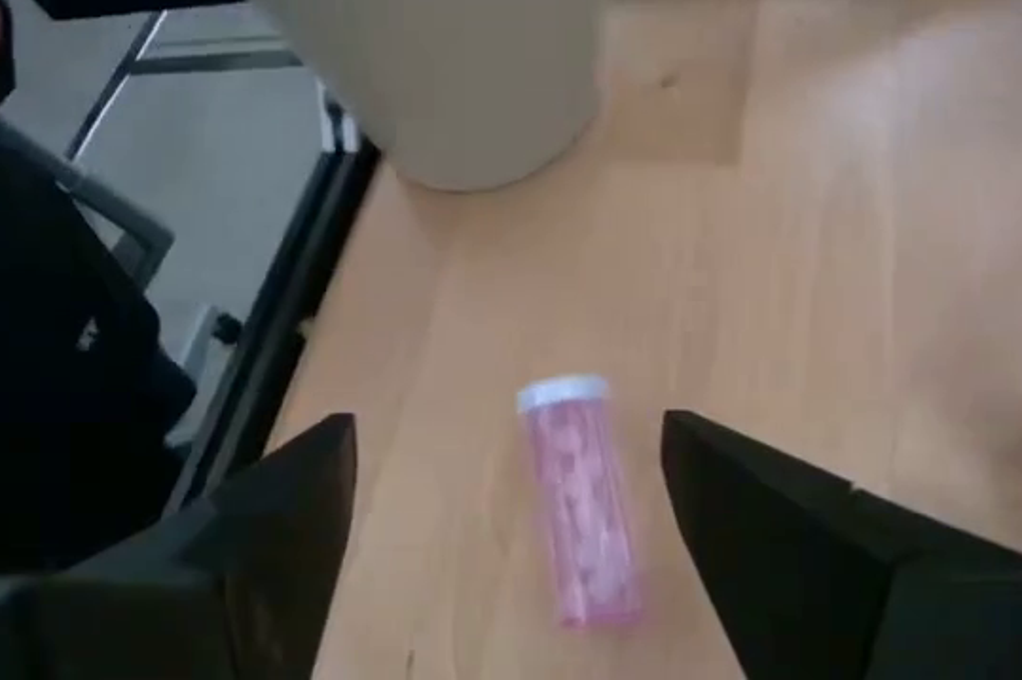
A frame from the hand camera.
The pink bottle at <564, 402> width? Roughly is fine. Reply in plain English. Best guess: 22 millimeters.
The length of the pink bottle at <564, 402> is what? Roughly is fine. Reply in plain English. around 68 millimeters
